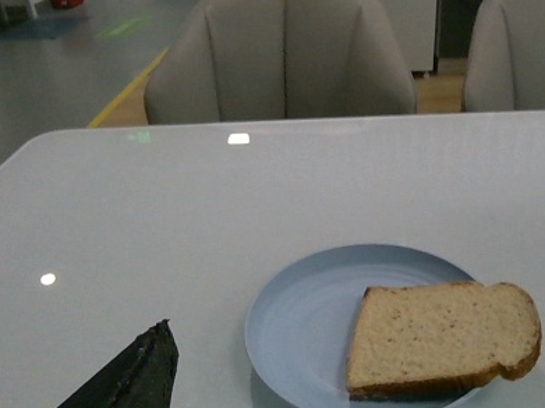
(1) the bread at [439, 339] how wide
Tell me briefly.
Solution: About 13.6 cm, judging by the image.
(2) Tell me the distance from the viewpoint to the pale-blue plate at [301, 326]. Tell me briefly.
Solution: It's 46.0 cm away.
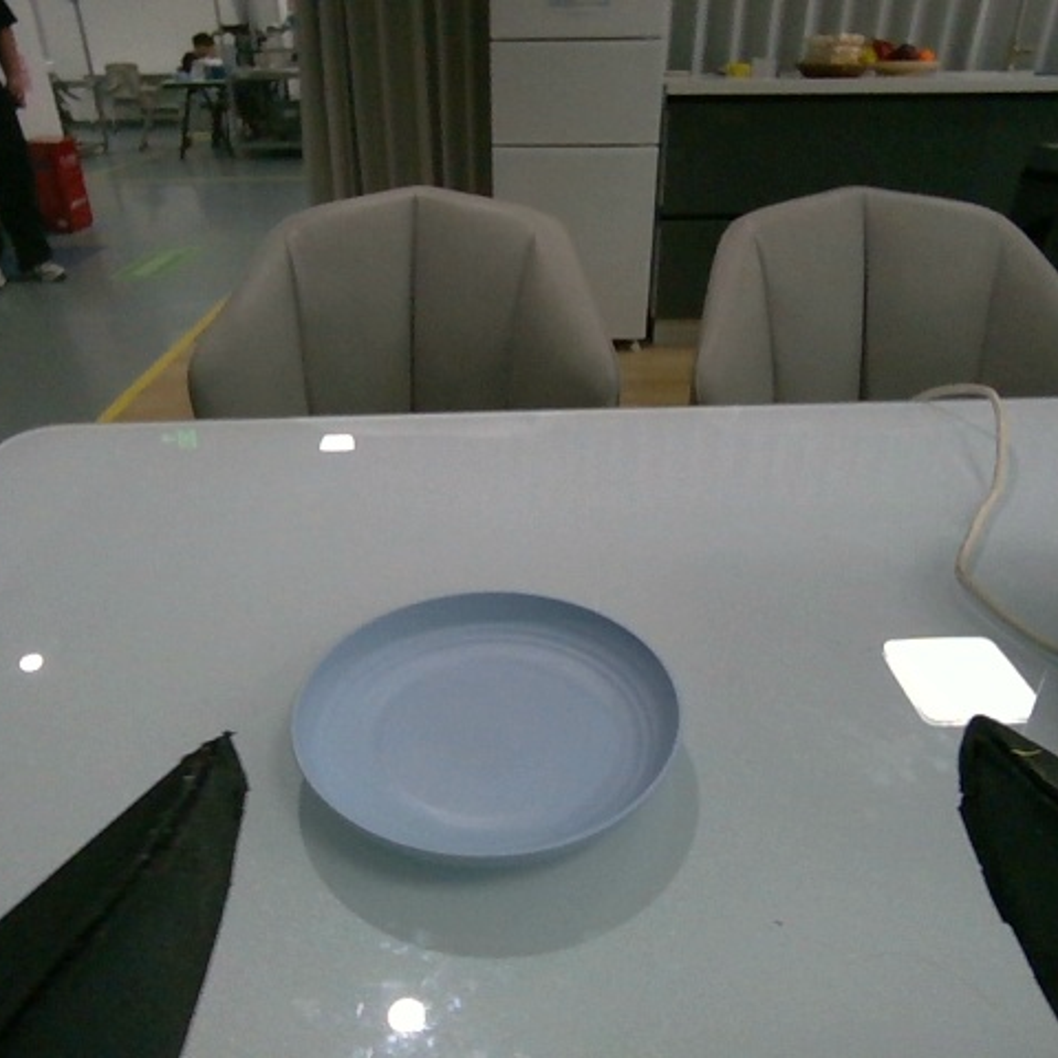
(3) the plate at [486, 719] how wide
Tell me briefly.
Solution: About 19.3 cm, judging by the image.
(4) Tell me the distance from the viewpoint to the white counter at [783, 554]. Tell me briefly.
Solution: It's 62.2 cm away.
